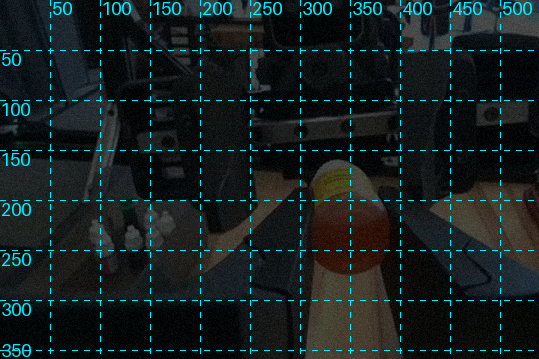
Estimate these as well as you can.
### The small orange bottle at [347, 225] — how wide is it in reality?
1.7 cm.

